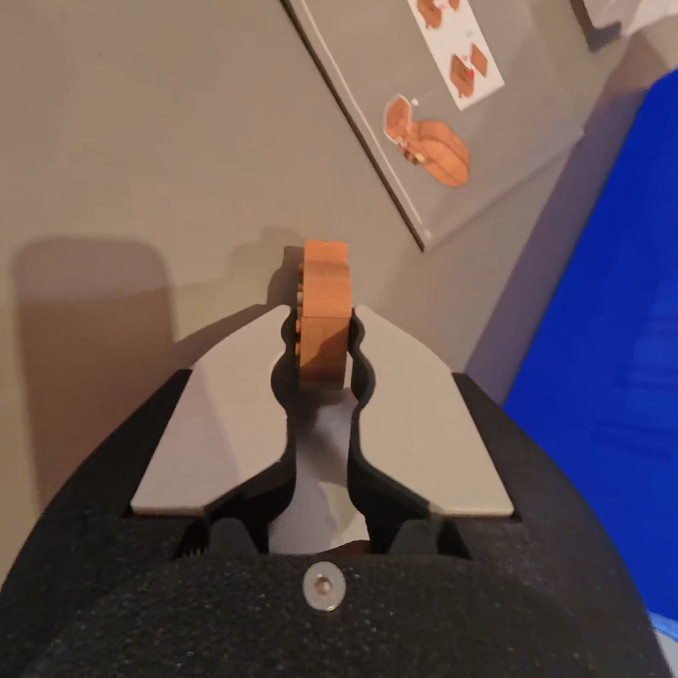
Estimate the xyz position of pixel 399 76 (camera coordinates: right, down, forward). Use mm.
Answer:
(27, -120, 168)

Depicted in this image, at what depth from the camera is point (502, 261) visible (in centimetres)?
19.3

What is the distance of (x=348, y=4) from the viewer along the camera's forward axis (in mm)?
156

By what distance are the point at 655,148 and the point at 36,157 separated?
282mm

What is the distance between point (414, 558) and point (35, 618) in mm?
53

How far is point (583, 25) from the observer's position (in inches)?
8.31

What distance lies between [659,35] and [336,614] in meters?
0.354

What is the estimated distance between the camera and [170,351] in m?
0.136

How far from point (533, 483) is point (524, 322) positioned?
0.148 m

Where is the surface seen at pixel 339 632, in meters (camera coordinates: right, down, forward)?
(0.000, 0.037, 0.046)

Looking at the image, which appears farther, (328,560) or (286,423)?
(286,423)

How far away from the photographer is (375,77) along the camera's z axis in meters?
0.163

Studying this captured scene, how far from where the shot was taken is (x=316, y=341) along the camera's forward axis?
0.401ft

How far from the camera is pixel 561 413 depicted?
0.518 ft

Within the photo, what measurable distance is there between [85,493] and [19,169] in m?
0.120

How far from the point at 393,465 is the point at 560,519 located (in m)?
0.029

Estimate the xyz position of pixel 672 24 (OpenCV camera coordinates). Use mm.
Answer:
(210, -199, 238)

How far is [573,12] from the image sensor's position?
20.8 centimetres

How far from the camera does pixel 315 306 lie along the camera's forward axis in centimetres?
12.0
